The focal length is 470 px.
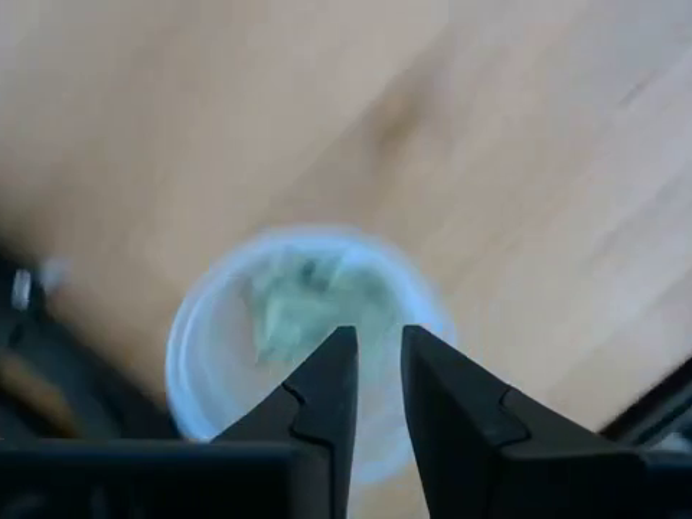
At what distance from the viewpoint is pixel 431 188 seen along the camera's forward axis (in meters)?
0.248

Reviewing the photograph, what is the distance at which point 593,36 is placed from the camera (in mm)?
236

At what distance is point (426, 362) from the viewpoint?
84 mm

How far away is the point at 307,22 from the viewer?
0.732 feet

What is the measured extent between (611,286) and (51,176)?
0.309 metres

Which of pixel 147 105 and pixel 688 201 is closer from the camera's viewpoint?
pixel 147 105

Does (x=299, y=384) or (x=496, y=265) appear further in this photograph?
(x=496, y=265)

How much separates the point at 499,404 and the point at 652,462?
0.034m

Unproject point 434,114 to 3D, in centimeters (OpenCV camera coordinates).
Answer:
(4.4, -7.3, 23.8)

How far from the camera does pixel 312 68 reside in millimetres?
228

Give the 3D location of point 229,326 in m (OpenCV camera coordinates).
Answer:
(-0.064, 0.037, 0.253)

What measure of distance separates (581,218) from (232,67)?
7.83 inches

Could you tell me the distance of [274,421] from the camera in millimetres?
61

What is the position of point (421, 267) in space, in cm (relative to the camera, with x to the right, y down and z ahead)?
(4.1, 0.4, 25.8)

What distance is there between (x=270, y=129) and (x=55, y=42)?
11.0cm

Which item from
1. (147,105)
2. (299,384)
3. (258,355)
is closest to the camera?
(299,384)

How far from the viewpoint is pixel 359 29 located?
22.6 cm

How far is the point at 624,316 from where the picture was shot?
27.6 cm

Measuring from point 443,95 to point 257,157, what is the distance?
0.323 ft

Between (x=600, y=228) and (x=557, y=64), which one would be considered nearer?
(x=557, y=64)

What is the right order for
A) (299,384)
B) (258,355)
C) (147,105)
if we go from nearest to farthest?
(299,384) < (147,105) < (258,355)

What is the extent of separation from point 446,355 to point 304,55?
0.186 metres

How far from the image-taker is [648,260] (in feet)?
0.879
